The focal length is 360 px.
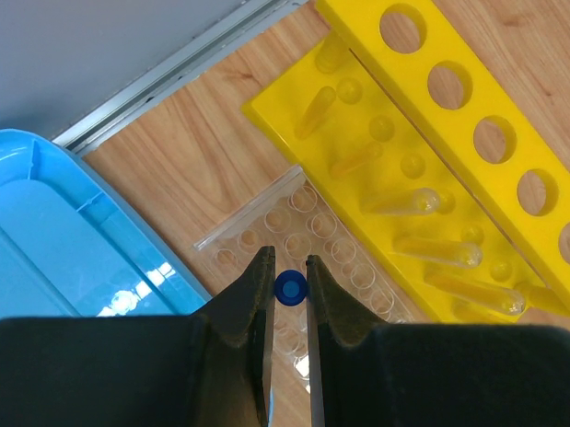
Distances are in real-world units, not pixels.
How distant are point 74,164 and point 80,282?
6.8 centimetres

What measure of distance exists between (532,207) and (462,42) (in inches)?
6.43

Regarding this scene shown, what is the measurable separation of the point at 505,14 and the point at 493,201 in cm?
19.1

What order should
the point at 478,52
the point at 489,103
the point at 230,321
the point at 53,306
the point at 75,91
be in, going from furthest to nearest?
the point at 478,52 > the point at 75,91 > the point at 53,306 > the point at 489,103 > the point at 230,321

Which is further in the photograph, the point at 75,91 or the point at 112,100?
the point at 112,100

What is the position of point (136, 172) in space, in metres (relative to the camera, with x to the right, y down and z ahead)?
(-0.091, -0.025, 0.224)

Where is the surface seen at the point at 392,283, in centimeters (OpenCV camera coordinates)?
(7.4, 4.8, 24.4)

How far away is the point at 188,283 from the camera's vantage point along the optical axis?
206mm

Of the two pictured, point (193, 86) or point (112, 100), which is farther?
point (112, 100)

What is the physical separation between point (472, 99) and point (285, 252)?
136 mm

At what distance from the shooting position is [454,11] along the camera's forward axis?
0.841 ft

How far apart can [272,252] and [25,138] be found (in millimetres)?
163

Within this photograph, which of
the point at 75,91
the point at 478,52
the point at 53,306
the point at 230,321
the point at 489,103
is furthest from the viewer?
the point at 478,52

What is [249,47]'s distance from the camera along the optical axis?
23.5 cm

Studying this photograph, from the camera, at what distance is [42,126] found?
0.795 feet

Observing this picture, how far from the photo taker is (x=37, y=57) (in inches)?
7.31

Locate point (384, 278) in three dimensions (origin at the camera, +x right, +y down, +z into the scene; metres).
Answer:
(0.068, 0.044, 0.243)

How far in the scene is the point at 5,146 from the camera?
20.6 cm

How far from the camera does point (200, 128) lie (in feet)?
0.75

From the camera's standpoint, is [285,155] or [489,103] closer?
[489,103]

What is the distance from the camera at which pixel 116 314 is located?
0.692ft

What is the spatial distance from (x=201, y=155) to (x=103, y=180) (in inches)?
2.31

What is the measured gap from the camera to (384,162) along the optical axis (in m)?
0.23
